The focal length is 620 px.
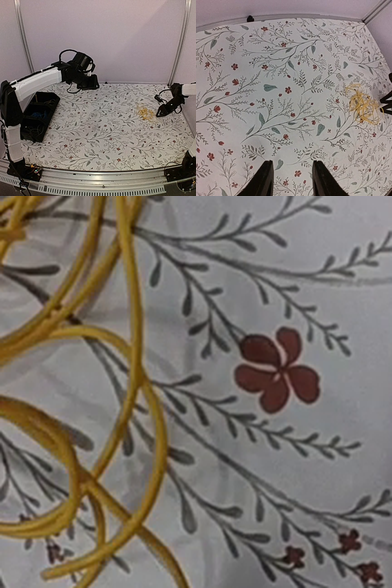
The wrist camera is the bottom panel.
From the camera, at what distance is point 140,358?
111mm

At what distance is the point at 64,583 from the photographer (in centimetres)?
12.3

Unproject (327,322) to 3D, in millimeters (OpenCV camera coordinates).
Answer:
(21, -11, 99)

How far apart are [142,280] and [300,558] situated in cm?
5.7

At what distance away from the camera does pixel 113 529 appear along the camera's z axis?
0.117m

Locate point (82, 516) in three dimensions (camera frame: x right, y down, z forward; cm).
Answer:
(-2.2, 2.4, 11.9)

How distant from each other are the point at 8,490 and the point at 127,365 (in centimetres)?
3.9

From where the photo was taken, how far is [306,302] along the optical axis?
10.0 cm

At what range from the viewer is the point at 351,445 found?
10.0 cm

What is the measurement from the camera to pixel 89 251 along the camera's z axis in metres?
0.112

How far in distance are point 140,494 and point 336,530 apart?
3.6 centimetres

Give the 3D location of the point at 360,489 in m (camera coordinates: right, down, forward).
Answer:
(0.027, 0.016, 0.100)

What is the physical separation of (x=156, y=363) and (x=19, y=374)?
3.1 cm

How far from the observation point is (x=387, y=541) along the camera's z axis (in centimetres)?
9.9

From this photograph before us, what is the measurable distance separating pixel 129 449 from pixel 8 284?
42mm

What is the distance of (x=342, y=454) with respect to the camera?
10.0 cm

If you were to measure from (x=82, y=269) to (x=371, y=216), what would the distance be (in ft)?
0.176

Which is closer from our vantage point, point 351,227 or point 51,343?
point 351,227

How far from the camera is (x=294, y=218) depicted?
100 mm
